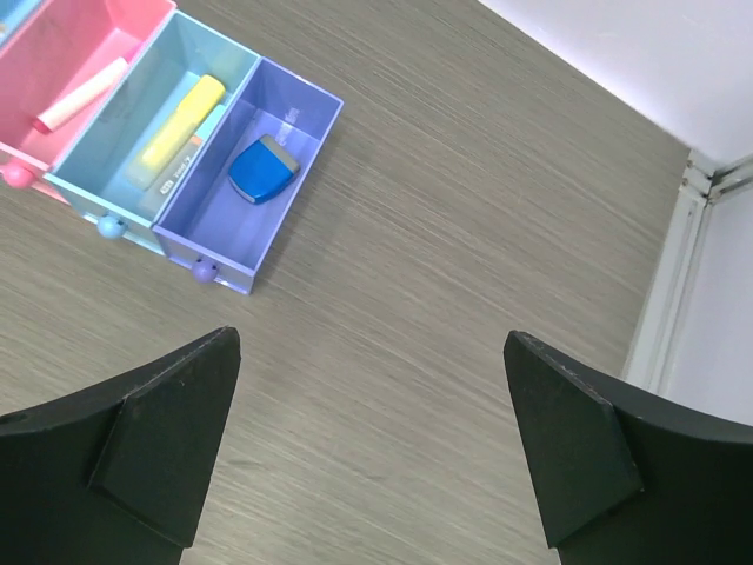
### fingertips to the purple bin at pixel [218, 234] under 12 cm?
no

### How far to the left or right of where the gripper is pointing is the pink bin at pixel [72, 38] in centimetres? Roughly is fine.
left: 25 cm

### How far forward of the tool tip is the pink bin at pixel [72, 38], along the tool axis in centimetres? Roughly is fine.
31 cm

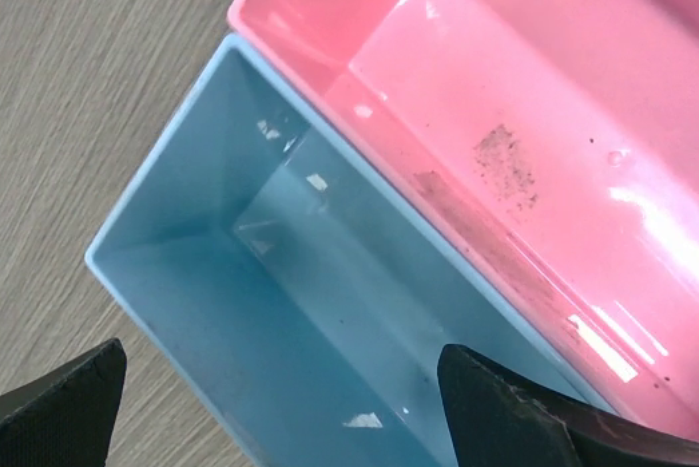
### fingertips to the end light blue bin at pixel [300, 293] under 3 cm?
no

